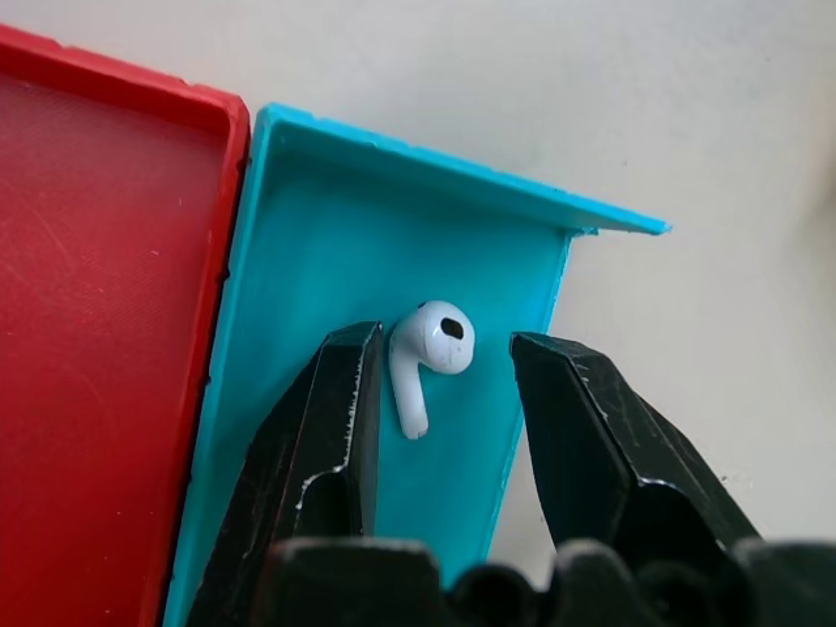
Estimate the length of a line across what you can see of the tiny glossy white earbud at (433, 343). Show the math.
Physical span ≈ 2.4 cm
Opposite edges: (396, 402), (456, 308)
Span in the image = √((456 - 396)² + (402 - 308)²) = 112 px
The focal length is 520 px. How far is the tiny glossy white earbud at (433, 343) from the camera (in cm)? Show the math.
Depth = focal length × physical span / span in the image = 520 × 2.4 / 112 = 11.1 cm
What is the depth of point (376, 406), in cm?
8.9
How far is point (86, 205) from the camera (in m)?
0.088
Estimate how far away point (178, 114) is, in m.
0.087
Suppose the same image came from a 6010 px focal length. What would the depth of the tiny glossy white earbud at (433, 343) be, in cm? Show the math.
Depth = focal length × physical span / span in the image = 6010 × 2.4 / 112 = 128.8 cm
